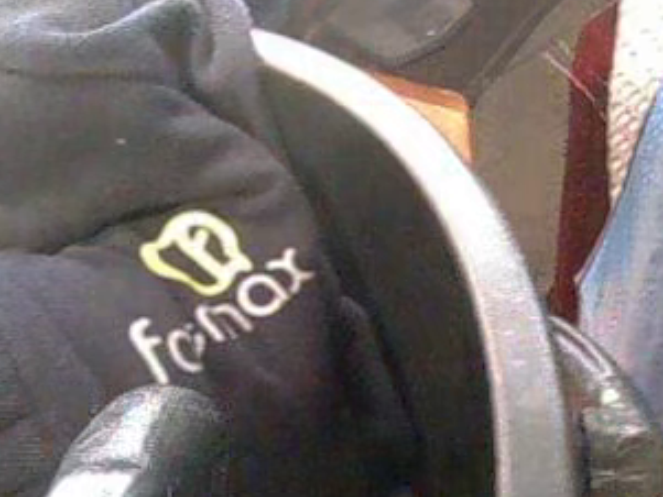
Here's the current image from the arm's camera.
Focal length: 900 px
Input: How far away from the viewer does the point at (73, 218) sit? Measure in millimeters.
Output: Approximately 226 mm.
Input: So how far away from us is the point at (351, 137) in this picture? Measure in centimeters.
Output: Approximately 20.5 cm.
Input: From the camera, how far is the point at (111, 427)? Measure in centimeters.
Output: Approximately 8.2 cm.
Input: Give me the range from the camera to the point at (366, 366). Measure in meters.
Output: Approximately 0.231 m.
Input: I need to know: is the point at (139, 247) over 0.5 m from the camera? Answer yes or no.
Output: No.
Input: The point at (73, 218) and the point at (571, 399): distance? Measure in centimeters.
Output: Approximately 13.8 cm.
